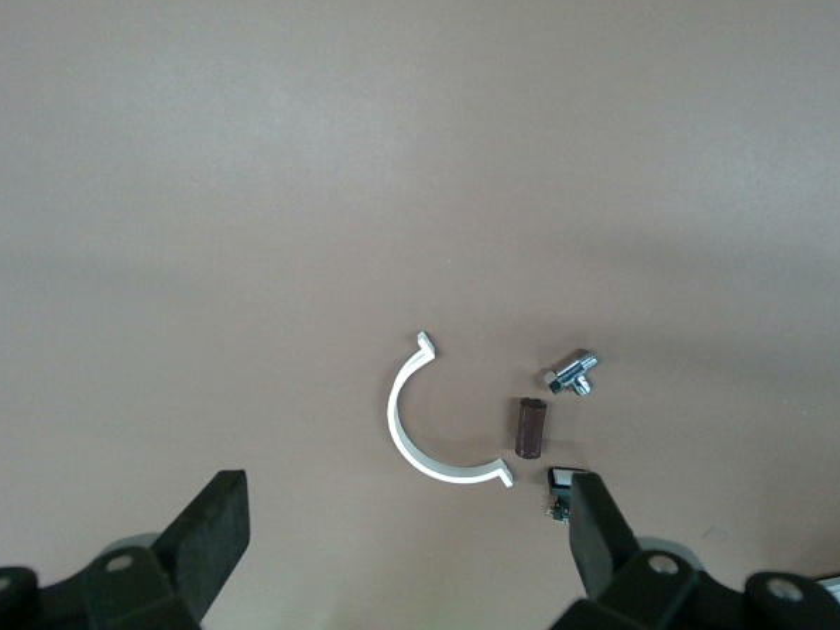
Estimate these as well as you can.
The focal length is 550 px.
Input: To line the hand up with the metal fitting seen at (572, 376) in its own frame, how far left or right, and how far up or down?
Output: right by 14.8cm, then down by 6.0cm
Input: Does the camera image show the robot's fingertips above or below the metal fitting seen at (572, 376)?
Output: below
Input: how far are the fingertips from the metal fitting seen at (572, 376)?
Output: 44.8cm
